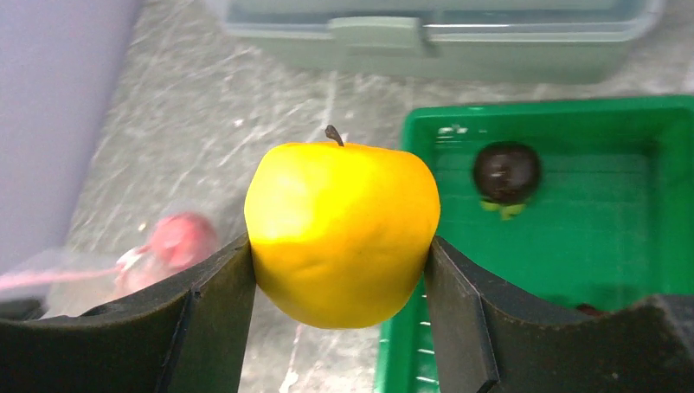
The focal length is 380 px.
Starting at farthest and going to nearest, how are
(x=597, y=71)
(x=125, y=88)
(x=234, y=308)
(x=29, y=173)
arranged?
1. (x=125, y=88)
2. (x=29, y=173)
3. (x=597, y=71)
4. (x=234, y=308)

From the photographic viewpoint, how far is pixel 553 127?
13.60 inches

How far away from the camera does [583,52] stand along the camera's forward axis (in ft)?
0.998

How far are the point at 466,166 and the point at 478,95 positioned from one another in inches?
3.29

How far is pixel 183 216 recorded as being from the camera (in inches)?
17.32

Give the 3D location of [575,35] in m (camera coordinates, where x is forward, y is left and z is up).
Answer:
(0.281, -0.177, 0.125)

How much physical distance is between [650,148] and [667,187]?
0.137ft

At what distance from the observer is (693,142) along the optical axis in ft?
0.913

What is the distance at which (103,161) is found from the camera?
679mm

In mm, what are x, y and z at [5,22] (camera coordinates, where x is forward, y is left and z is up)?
(586, 520, 266)

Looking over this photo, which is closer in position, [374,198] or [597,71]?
[374,198]

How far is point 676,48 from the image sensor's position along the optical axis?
0.344 meters

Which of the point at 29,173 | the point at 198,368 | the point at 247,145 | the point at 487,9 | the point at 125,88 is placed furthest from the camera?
the point at 125,88

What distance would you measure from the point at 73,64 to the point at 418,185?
776 mm

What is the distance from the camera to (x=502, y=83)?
0.406 meters

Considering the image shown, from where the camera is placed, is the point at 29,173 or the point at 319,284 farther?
the point at 29,173

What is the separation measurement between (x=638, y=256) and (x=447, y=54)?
253mm

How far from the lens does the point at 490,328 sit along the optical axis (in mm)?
73

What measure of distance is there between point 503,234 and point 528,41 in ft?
0.594

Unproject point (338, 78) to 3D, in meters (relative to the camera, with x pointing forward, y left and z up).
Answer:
(0.501, 0.011, 0.158)

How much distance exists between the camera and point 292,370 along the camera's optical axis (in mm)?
442

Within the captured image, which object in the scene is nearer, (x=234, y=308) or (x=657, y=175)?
(x=234, y=308)
